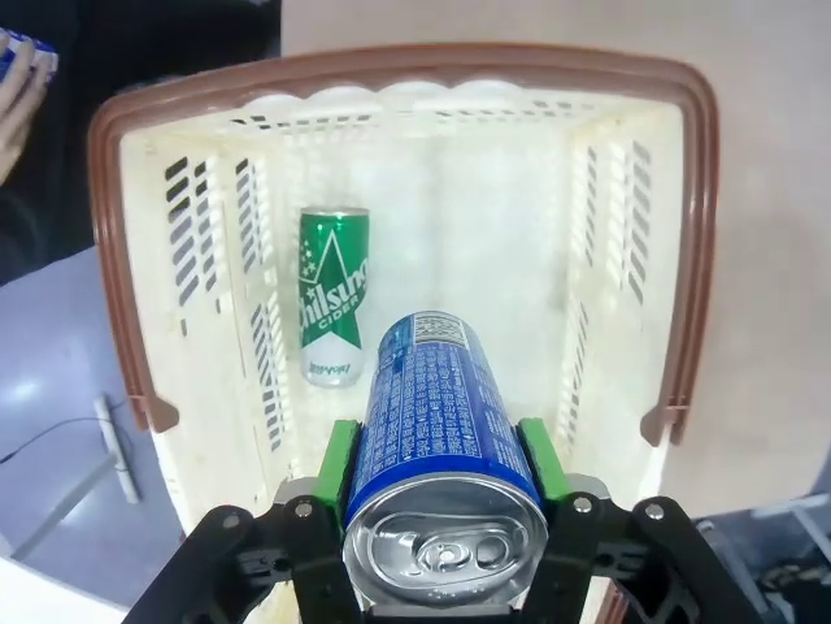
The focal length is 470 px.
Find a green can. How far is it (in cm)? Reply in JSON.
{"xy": [334, 297], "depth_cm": 33.2}
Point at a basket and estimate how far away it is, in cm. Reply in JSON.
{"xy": [391, 72], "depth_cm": 14.3}
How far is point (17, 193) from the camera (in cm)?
35.8
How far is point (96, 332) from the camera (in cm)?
141.6
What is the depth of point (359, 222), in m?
0.33
